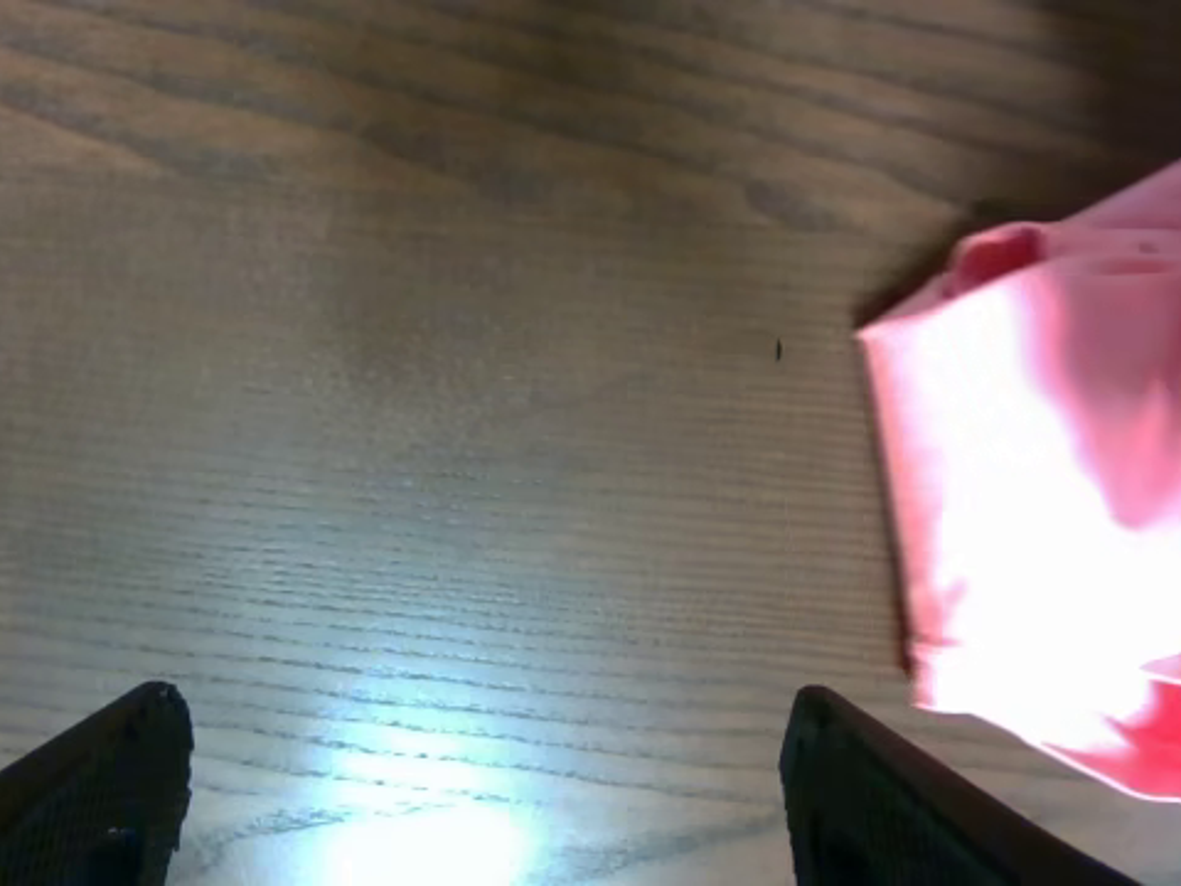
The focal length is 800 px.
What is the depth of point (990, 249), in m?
0.235
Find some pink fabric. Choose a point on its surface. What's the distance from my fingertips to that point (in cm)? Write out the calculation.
Where the fingertips would meet: at (468, 728), depth ≈ 9.5 cm
Pink fabric: at (1064, 365), depth ≈ 22.7 cm
Ahead = object depth − fingertip depth = 22.7 − 9.5 = 13.2 cm
Right of the fingertips ≈ 17.0 cm
Down from the fingertips ≈ -5.7 cm
Total distance = √(ahead² + right² + down²) = √(13.2² + 17.0² + (-5.7)²) = 22.3 cm
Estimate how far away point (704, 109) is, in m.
0.228
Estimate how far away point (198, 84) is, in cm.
21.7
